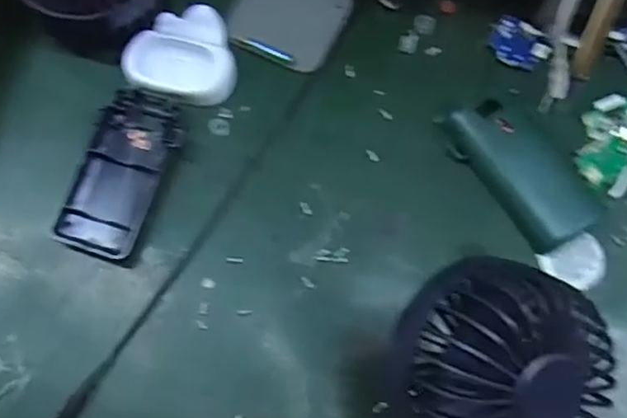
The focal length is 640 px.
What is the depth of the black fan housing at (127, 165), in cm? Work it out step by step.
Edges: (156, 94), (88, 254)
Real size ≈ 9.5 cm
Size in pixels = √((156 − 88)² + (254 − 94)²) = 174 px
Depth = focal length × real size / size in pixels = 640 × 9.5 / 174 = 34.9 cm
